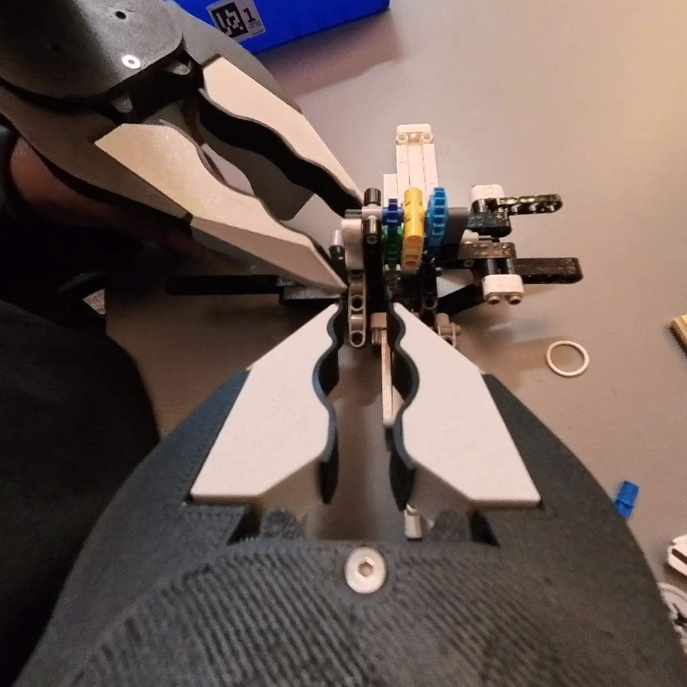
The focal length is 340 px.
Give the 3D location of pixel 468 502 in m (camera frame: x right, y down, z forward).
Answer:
(0.024, 0.029, 0.062)

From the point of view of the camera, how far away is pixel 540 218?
0.577 ft

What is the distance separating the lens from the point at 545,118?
201mm

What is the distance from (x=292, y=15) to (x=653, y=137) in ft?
0.992

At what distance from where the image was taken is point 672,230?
0.153m

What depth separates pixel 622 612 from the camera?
0.047 metres

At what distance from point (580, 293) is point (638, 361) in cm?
3.9

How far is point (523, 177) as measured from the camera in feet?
0.620

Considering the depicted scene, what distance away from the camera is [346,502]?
150mm

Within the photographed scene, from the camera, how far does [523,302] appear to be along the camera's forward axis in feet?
0.530

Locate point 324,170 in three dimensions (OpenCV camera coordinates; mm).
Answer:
(-7, -78, 151)

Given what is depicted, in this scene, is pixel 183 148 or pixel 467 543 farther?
pixel 183 148

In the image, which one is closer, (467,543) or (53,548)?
(467,543)

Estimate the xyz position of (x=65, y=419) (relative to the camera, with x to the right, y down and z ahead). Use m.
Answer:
(-0.120, 0.033, 0.160)

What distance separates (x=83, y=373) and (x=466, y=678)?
20.7cm

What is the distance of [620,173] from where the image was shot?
17.3cm

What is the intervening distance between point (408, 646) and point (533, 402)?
0.127m

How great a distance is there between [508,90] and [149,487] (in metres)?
0.292

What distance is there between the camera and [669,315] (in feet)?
0.461

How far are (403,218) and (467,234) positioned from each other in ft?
0.113
